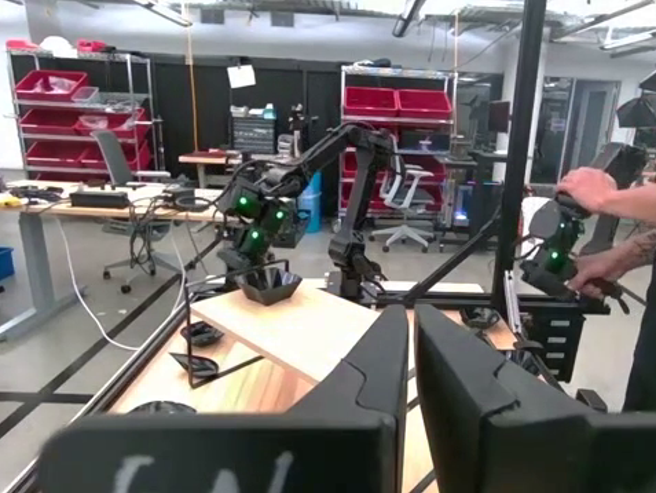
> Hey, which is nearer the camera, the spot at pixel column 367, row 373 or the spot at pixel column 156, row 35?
The spot at pixel column 367, row 373.
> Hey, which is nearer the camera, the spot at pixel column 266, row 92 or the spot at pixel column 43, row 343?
The spot at pixel column 43, row 343.
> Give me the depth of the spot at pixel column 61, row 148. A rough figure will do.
4.6 metres.
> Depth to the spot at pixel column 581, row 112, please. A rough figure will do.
4.8 metres.
